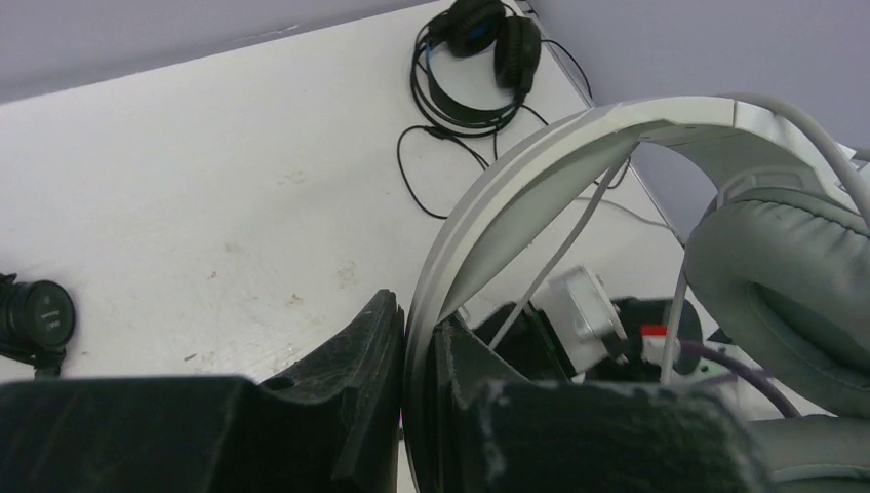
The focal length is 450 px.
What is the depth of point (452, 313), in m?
0.118
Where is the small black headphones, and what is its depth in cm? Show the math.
Position in the image: (475, 25)
Edge pixels: (419, 34), (524, 97)
Span in the image = √((524 − 419)² + (97 − 34)²) = 122 px
Real span ≈ 18.3 cm
Distance = focal length × real span ÷ span in the image = 450 × 18.3 ÷ 122 = 67.5 cm
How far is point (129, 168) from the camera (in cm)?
51.3
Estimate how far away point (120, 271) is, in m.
0.477
